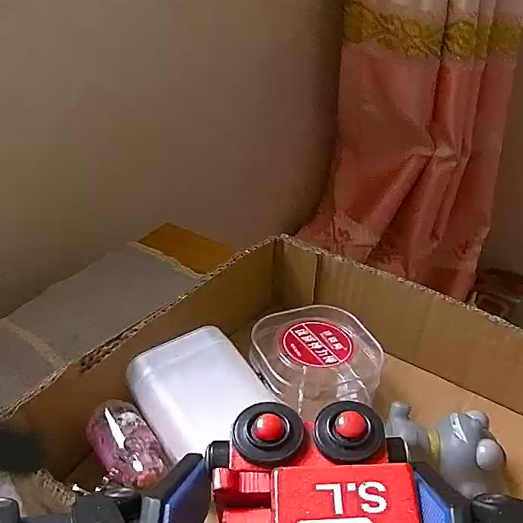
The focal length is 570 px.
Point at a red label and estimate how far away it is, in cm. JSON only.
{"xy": [312, 343], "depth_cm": 34.1}
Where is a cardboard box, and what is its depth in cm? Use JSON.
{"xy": [452, 356], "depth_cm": 37.4}
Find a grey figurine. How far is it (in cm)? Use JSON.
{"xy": [465, 453], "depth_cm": 28.7}
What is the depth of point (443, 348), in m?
0.375
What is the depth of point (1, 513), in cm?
8.2
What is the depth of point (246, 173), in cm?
71.1
